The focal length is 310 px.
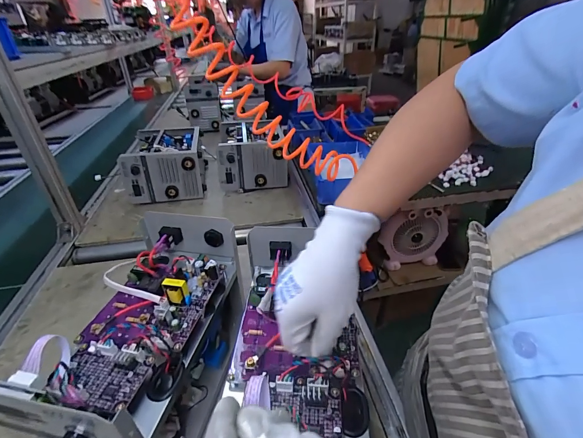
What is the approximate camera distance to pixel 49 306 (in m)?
0.622

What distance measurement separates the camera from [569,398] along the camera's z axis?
149 millimetres

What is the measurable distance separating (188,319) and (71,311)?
1.285 ft

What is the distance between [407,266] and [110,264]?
1021 millimetres

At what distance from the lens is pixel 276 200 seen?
0.945 meters

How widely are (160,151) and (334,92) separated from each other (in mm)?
1869

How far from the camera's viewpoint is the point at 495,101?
0.259 meters

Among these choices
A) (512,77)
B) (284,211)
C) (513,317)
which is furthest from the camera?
(284,211)

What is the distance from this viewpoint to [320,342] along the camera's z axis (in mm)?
285

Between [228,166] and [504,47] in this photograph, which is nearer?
[504,47]

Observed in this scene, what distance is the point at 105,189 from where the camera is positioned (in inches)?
40.72

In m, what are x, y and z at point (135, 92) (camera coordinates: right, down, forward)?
(-1.133, -0.915, 2.239)

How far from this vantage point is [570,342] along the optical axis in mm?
158

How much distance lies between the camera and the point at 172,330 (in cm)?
36.4

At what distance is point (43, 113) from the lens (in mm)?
1865

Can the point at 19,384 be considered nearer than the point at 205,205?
Yes

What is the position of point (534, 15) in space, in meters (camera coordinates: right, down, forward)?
(0.200, -0.167, 0.254)

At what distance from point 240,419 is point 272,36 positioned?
1620mm

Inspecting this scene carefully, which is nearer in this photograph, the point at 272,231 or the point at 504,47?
the point at 504,47

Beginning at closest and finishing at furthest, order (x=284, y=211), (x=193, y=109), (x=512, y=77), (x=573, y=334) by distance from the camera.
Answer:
1. (x=573, y=334)
2. (x=512, y=77)
3. (x=284, y=211)
4. (x=193, y=109)

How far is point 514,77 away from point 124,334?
18.75 inches

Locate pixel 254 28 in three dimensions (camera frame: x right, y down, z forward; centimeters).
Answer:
(-17.6, -90.7, 147.2)

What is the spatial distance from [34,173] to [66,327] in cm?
42.1
